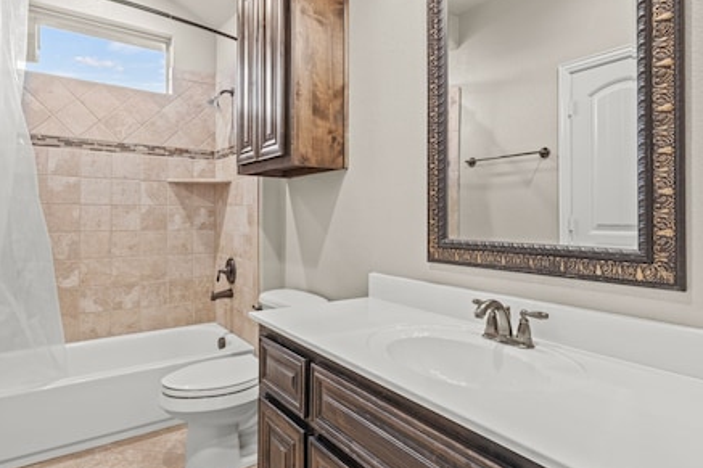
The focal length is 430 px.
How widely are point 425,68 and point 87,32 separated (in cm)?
255

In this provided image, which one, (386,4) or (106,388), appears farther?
(106,388)

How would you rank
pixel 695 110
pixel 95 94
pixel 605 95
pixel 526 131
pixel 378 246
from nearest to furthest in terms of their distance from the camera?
pixel 695 110 → pixel 605 95 → pixel 526 131 → pixel 378 246 → pixel 95 94

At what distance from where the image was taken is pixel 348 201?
1.95m

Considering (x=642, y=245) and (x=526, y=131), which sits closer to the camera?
(x=642, y=245)

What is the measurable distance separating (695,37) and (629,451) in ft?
2.70

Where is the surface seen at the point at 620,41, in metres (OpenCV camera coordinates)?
(0.64, -0.46, 1.00)

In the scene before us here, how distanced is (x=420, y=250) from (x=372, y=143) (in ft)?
1.66

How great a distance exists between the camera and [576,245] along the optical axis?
1106mm

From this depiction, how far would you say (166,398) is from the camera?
1955mm

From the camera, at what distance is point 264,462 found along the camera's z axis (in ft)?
4.74

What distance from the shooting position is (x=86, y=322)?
9.27ft

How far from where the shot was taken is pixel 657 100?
3.04ft

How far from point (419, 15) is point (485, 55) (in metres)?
0.35

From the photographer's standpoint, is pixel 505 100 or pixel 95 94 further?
pixel 95 94

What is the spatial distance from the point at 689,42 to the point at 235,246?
8.53 ft

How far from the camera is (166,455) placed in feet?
7.20

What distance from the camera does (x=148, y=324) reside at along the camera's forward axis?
3.05 metres

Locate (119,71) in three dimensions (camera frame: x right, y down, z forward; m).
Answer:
(-1.59, -1.12, 2.95)

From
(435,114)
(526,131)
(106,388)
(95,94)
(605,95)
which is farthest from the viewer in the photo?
(95,94)

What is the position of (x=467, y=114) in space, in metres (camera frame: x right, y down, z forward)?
(0.38, -0.39, 1.40)

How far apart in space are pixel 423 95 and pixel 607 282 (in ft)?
2.83

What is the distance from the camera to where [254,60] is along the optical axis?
201 centimetres
